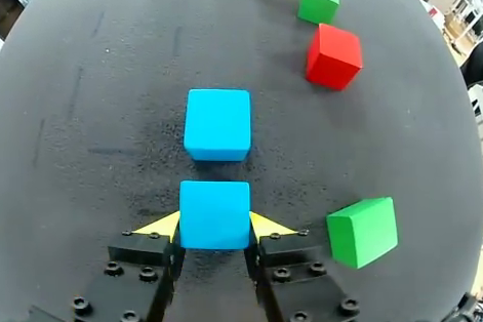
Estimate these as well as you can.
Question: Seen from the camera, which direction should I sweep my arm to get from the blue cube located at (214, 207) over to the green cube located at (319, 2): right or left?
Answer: right

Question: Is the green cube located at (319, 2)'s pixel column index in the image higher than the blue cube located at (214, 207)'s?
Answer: yes

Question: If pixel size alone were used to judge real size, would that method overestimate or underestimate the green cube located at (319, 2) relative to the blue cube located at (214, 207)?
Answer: underestimate

